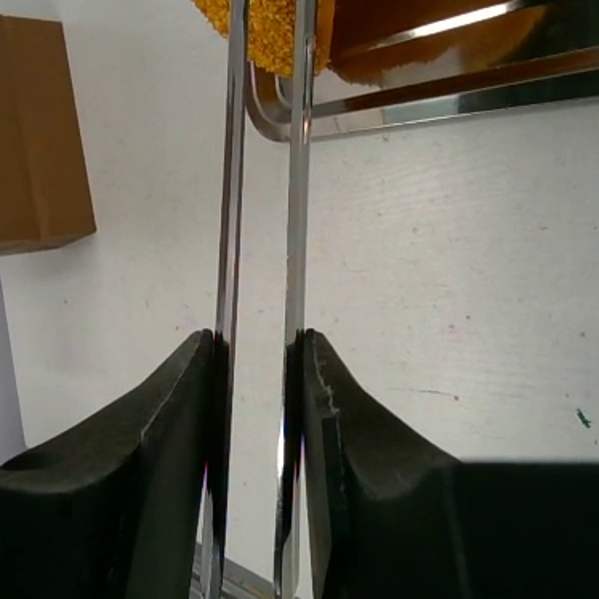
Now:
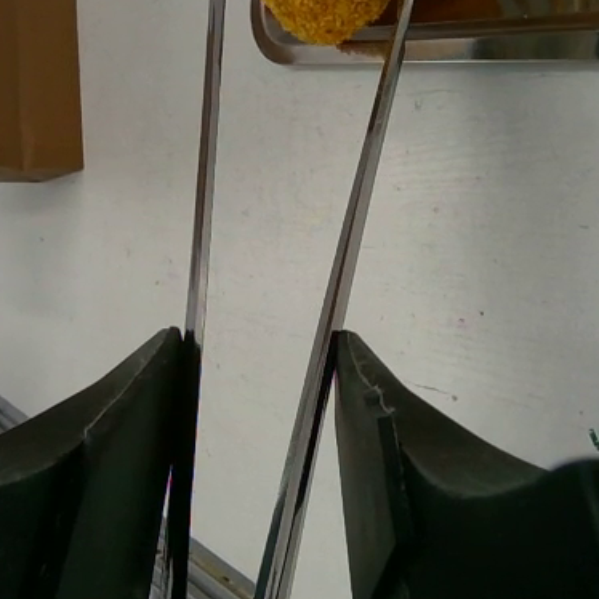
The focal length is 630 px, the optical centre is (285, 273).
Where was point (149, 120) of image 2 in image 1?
[151, 179]
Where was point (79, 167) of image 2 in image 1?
[92, 230]
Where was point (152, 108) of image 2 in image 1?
[152, 167]
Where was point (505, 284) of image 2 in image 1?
[484, 288]
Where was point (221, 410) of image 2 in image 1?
[251, 440]
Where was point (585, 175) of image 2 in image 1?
[536, 182]
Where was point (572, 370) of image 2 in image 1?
[553, 358]
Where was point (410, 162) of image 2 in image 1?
[387, 189]
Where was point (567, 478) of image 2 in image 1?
on the gripper
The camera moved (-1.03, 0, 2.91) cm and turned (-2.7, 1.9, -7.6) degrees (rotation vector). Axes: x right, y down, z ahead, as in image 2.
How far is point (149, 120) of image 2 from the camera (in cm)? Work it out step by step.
In image 1: (151, 179)
Lens distortion: small
With the camera's turn undone = (151, 179) rotated by (2.7, -1.9, 7.6) degrees = (144, 129)
Disparity in y = 129 − 120 = 9 px, too small to triangulate
Estimated depth ≈ 47.1 cm
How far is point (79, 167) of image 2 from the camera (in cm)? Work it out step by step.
In image 1: (92, 230)
Lens distortion: small
With the camera's turn undone = (92, 230) rotated by (2.7, -1.9, 7.6) degrees = (77, 173)
Disparity in y = 173 − 167 = 6 px, too small to triangulate
Estimated depth ≈ 56.8 cm
